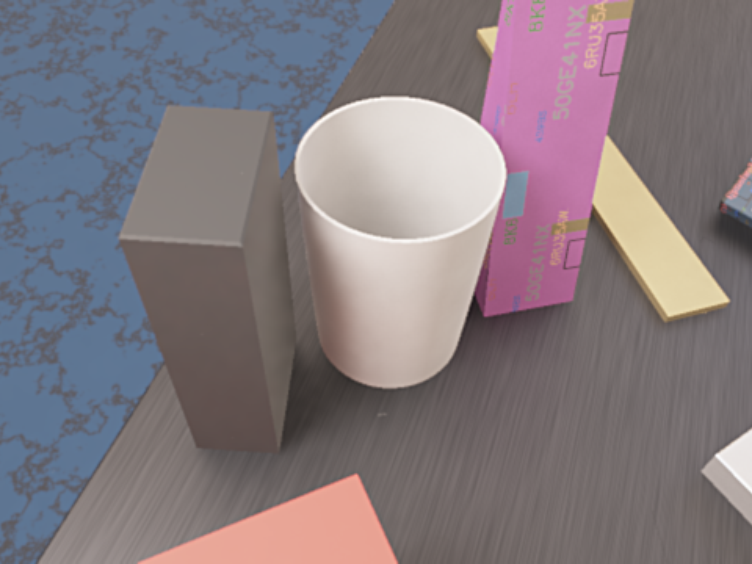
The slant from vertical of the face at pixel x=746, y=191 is 55 degrees.
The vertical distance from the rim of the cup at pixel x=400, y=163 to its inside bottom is 9.2 centimeters.
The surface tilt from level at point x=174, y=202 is 0 degrees.
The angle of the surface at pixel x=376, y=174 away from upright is 2 degrees.
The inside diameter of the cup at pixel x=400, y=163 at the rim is 6.8 centimeters.
